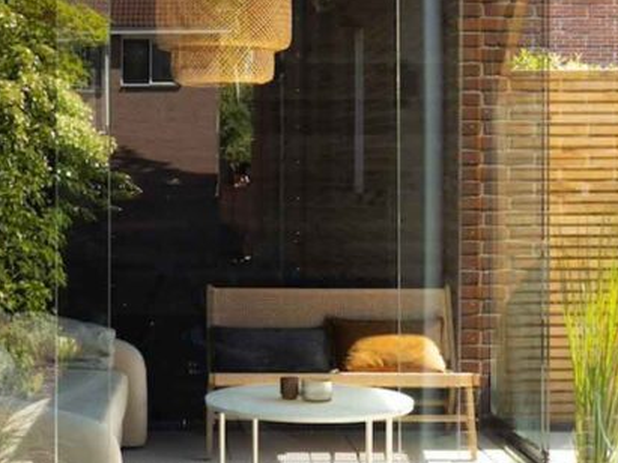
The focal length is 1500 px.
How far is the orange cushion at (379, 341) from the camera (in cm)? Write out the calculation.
Opposite edges: (330, 342), (441, 348)
Physical span ≈ 30.9 cm
Apparent span = sqrt((441 - 330)^2 + (348 - 342)^2) = 111 px
Distance from the camera = focal length * physical span / apparent span = 1500 * 30.9 / 111 = 417.6 cm
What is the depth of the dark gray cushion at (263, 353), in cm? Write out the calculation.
Opposite edges: (208, 350), (329, 350)
Physical span ≈ 34.0 cm
Apparent span = 329 - 208 = 121 px
Distance from the camera = focal length * physical span / apparent span = 1500 * 34.0 / 121 = 421.5 cm
